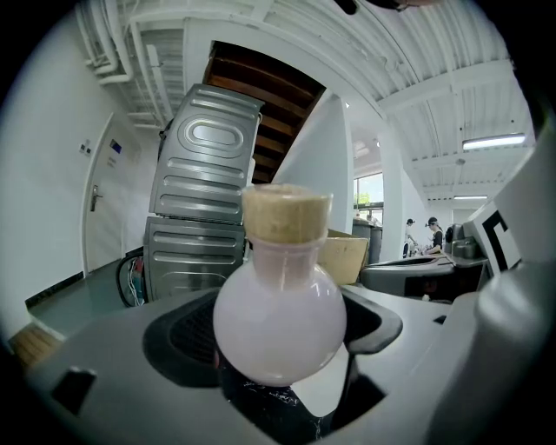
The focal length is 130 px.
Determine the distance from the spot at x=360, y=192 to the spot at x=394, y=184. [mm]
about 3426 mm
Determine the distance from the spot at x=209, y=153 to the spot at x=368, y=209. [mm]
about 4938 mm
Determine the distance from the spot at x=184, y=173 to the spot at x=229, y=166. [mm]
about 228 mm
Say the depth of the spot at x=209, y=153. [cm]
about 57.7 cm
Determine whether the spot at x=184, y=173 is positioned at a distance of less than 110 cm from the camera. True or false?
true
